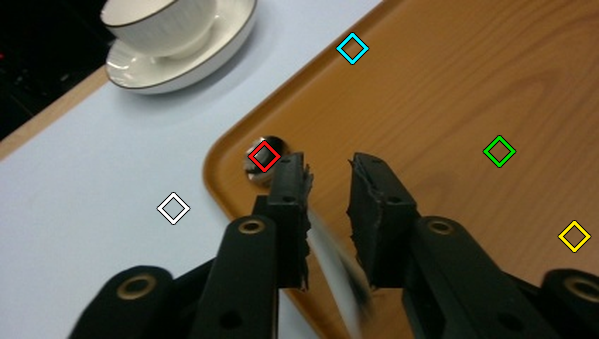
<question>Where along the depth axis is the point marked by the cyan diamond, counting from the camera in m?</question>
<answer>About 0.267 m from the camera.</answer>
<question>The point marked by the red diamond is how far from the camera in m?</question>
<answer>I'd say 0.215 m.</answer>
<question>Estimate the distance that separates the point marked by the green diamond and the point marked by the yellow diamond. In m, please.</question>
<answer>Straight line: 0.057 m.</answer>
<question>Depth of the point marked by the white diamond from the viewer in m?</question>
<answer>The depth is 0.240 m.</answer>
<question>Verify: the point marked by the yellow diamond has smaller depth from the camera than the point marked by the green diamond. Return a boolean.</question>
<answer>True</answer>
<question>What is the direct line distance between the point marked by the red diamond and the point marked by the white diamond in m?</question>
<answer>roughly 0.089 m</answer>
